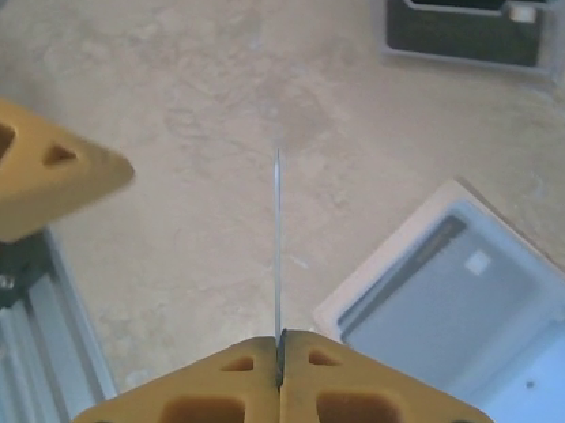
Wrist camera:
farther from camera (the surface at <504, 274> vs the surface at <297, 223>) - the surface at <297, 223>
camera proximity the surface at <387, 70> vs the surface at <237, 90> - the surface at <387, 70>
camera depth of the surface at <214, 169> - 36.6 cm
